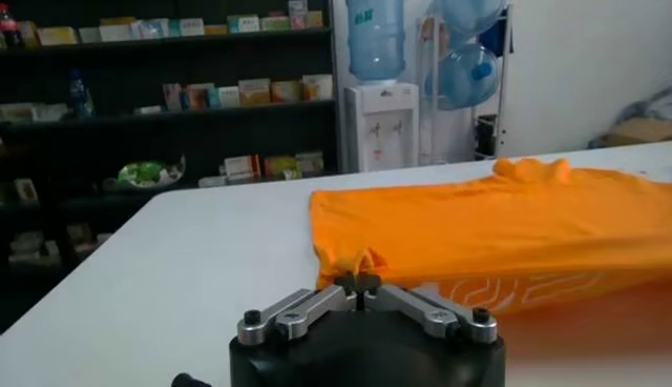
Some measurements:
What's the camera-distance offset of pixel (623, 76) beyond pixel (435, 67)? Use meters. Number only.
0.45
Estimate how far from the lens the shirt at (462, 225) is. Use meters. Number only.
0.46
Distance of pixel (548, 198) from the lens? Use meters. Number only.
0.51
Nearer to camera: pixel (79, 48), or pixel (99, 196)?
pixel (79, 48)
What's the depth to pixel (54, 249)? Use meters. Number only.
1.86
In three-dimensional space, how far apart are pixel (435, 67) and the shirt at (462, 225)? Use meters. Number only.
1.35
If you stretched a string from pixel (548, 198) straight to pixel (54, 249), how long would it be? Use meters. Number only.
2.32
